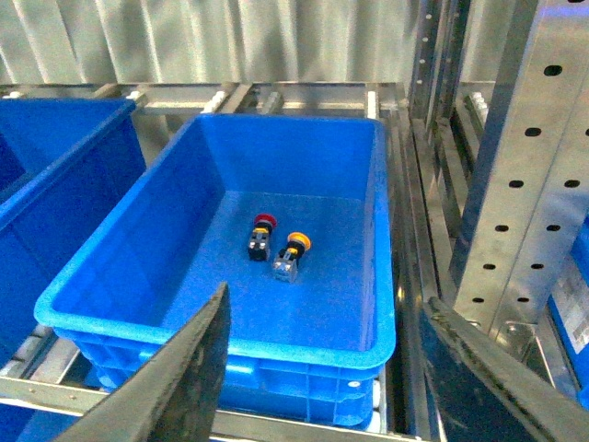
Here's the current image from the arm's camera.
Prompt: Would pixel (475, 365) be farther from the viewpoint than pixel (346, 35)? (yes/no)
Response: no

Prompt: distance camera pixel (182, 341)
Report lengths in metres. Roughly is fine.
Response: 0.08

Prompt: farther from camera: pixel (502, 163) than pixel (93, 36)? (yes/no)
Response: no

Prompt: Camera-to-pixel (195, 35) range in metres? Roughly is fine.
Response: 1.09

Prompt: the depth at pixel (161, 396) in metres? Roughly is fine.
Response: 0.07

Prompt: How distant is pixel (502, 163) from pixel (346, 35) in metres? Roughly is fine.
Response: 0.86

